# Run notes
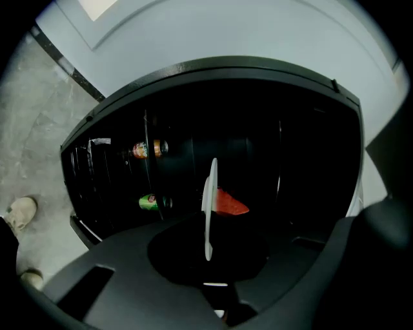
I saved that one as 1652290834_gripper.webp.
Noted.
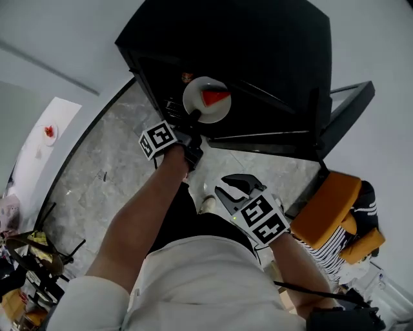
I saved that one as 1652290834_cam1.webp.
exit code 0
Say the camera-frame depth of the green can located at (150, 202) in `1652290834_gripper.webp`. About 30.6 cm.
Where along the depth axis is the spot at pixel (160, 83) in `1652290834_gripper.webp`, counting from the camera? About 8.7 cm.
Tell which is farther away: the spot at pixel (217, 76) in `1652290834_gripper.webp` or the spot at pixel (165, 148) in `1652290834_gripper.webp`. The spot at pixel (165, 148) in `1652290834_gripper.webp`.
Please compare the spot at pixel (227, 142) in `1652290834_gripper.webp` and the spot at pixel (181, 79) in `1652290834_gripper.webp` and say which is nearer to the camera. The spot at pixel (181, 79) in `1652290834_gripper.webp`.
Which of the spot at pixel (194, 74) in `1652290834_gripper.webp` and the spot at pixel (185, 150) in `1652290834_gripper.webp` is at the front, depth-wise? The spot at pixel (194, 74) in `1652290834_gripper.webp`.
